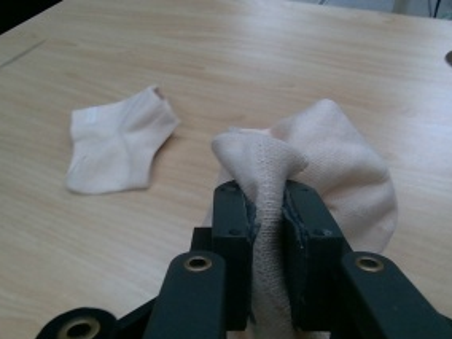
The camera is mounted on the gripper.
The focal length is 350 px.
the white cloth sock at (121, 131) grip opening	8.2 cm
the white cloth sock at (121, 131) distance to camera	27.8 cm
